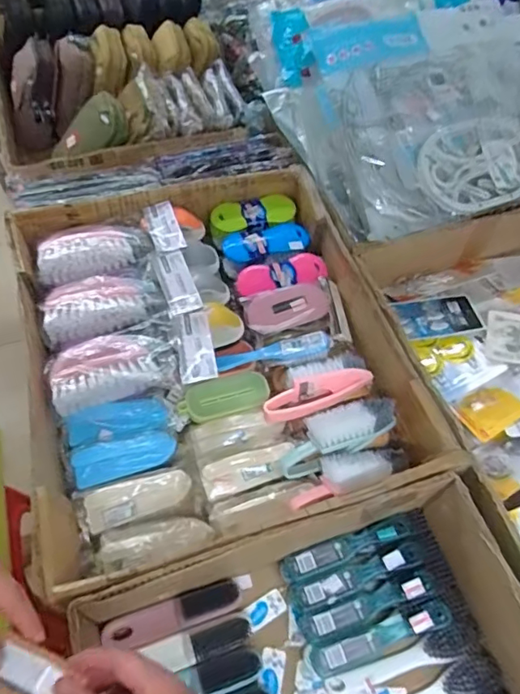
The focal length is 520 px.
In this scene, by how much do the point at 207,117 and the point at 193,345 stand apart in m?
0.444

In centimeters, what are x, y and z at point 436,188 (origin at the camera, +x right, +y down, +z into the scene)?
(27.9, -25.1, 82.5)

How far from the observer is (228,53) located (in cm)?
118.1

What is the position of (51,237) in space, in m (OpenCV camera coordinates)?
(-0.335, -0.175, 0.838)

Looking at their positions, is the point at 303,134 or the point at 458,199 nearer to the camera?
the point at 458,199

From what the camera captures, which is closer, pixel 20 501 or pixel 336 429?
pixel 336 429

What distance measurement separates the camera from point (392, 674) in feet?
2.013

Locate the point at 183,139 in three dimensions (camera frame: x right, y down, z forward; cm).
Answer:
(-13.4, -36.2, 91.0)

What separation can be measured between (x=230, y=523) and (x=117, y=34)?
2.934 feet

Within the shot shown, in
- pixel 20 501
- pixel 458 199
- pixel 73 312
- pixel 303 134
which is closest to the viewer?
pixel 73 312

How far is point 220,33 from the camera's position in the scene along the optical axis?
1162mm

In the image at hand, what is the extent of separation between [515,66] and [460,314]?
1.515ft

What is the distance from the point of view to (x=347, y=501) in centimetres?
58.9

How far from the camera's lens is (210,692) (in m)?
0.584

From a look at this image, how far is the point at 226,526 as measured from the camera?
2.100 feet

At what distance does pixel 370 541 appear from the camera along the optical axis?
66.1cm

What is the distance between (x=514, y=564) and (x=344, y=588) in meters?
0.197

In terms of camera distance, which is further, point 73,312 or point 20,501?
point 20,501

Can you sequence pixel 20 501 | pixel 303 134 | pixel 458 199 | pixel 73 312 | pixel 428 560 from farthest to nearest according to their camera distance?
1. pixel 20 501
2. pixel 303 134
3. pixel 458 199
4. pixel 73 312
5. pixel 428 560

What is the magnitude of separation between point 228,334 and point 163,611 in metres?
0.377

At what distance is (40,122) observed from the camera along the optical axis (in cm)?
101.3

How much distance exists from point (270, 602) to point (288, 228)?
58.0 cm

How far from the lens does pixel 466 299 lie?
85.1cm
